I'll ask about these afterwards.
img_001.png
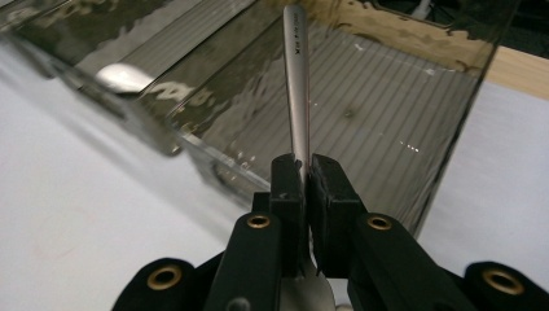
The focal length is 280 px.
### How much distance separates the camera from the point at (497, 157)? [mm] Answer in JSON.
{"estimate_mm": 233}

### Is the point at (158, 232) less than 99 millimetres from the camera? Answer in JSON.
{"estimate": false}

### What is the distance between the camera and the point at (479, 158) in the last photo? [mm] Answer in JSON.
{"estimate_mm": 233}

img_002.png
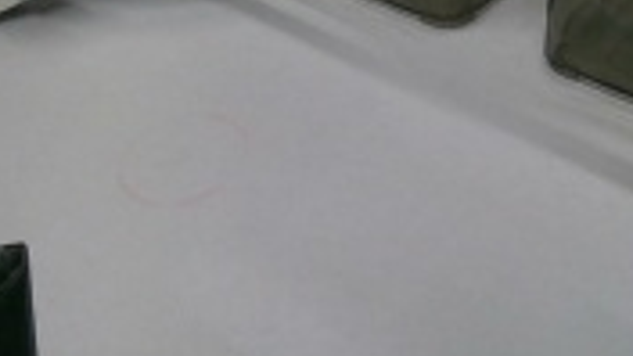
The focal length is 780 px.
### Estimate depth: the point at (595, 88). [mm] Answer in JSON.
{"estimate_mm": 229}

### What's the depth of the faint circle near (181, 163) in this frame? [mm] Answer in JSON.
{"estimate_mm": 232}

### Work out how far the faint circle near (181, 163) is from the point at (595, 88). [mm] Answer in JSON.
{"estimate_mm": 123}

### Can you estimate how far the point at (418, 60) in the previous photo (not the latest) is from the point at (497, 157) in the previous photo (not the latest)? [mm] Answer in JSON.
{"estimate_mm": 127}

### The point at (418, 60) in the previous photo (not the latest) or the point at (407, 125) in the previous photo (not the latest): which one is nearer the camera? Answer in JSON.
{"estimate": "point at (407, 125) in the previous photo (not the latest)"}

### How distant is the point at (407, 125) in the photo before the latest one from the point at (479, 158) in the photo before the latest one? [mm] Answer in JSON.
{"estimate_mm": 63}

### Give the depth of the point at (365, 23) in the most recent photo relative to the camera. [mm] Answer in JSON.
{"estimate_mm": 270}

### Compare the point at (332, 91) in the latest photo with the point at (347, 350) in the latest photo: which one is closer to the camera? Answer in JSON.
{"estimate": "point at (347, 350) in the latest photo"}

